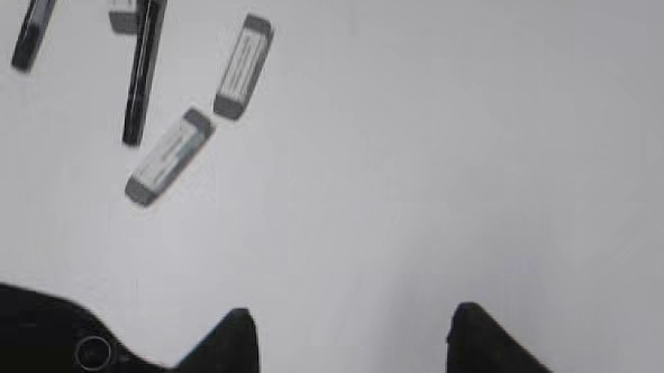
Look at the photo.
- What's the distance from the claw tips to the black pen located at (x=38, y=14), in inches? Number only.
= 11.6
